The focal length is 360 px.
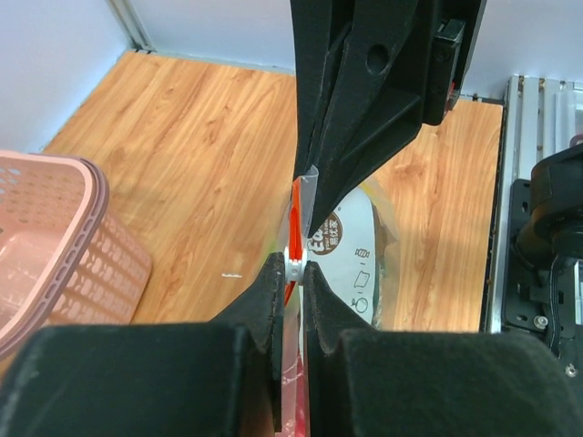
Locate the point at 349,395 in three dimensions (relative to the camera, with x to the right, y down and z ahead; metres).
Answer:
(0.004, 0.015, 0.030)

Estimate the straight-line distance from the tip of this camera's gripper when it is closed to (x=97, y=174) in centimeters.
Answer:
27.1

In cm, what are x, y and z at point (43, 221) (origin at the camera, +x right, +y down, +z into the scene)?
(-35.1, 0.0, 48.7)

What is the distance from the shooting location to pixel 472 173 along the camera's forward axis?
1.615 ft

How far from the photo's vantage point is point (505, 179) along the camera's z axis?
481 millimetres

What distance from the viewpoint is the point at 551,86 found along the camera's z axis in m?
0.557

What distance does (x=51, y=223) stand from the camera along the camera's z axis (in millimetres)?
487

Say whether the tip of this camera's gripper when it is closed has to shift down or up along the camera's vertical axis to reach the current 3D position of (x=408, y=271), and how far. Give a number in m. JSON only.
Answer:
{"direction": "down", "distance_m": 0.042}

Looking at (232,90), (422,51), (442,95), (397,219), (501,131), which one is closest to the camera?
(422,51)

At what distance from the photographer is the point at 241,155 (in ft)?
1.807

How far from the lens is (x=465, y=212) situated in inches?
18.26

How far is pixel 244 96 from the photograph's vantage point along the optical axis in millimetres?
617

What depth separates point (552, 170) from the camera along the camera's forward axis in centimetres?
33.2

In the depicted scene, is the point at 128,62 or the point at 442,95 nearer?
the point at 442,95

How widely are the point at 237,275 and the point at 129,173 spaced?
0.258 meters

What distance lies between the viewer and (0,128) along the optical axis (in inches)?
21.78

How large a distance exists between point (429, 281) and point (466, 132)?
24.9cm

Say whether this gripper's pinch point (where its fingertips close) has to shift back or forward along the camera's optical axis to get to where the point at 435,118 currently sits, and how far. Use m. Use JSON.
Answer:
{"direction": "forward", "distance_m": 0.022}

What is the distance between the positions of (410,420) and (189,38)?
2.715 ft

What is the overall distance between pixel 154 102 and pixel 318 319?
2.140ft

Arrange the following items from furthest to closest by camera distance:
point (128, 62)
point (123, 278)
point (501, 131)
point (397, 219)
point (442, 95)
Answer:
point (128, 62) > point (501, 131) > point (397, 219) > point (123, 278) > point (442, 95)

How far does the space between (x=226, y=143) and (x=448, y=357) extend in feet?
1.858

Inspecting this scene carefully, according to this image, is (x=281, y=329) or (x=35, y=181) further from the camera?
(x=35, y=181)

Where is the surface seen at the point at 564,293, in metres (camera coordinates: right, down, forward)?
(0.297, 0.080, 0.391)

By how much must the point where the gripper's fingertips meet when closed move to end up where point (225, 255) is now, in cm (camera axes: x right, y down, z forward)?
(-9.4, 2.6, 32.0)

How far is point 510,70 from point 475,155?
18.7cm
